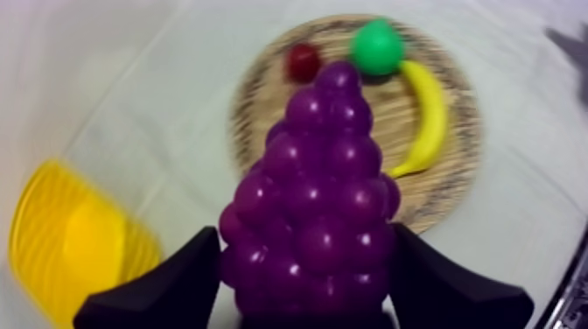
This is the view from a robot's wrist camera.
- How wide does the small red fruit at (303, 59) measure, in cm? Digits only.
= 4.5
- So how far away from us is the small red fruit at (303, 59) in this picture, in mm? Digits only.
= 416
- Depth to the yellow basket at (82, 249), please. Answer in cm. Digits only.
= 45.5
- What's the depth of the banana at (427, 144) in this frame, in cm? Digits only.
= 36.7
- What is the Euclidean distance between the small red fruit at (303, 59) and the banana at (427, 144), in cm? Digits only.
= 18.7
